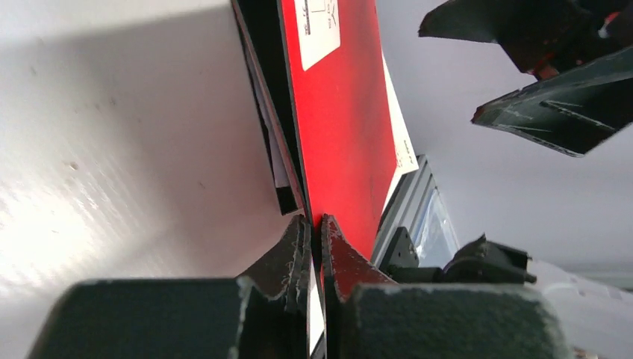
Is point [22, 114] located more distant from the camera compared to point [510, 112]? (Y/N)
Answer:
N.
the depth at point [454, 27]? No need to be exact.
Answer:
It's 240 mm away.
How far apart, point to point, are point [328, 90] and point [22, 114]? No need to be exact.
Answer:
Looks like 145 mm.
what is distance between point [69, 263] and point [510, 112]
No need to be exact.
Answer:
approx 241 mm
depth check: point [593, 125] beyond point [69, 263]? (Y/N)
Answer:
Y.
